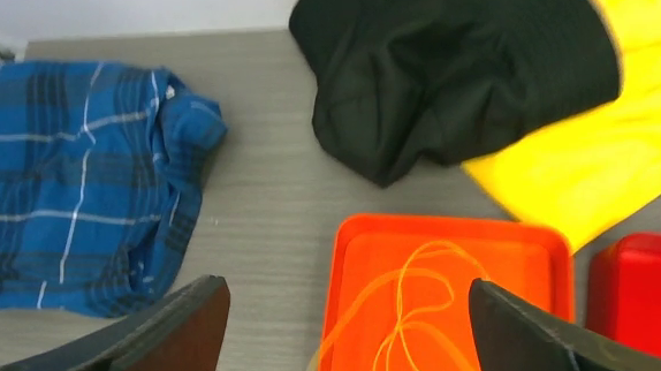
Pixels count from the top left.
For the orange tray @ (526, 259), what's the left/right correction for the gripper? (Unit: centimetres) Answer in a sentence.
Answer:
I'd say 15.1 centimeters to the right.
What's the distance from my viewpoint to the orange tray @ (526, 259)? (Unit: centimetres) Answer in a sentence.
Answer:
It's about 39.0 centimeters away.
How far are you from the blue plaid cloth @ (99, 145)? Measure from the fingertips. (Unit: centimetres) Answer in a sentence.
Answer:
I'd put it at 40.7 centimeters.
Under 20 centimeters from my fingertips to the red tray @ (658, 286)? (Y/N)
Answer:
N
